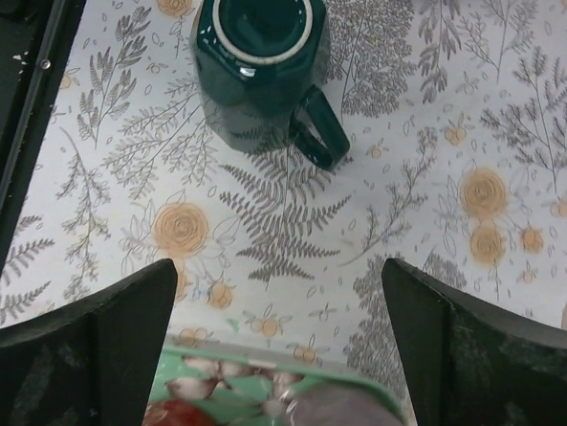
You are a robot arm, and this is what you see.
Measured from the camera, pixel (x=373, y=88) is thirty centimetres away.
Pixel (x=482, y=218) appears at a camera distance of thirty centimetres.
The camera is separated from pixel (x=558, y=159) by thirty-one centimetres.
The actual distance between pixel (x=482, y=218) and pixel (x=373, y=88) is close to thirteen centimetres.
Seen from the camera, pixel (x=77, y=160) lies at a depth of twenty-seven centimetres.
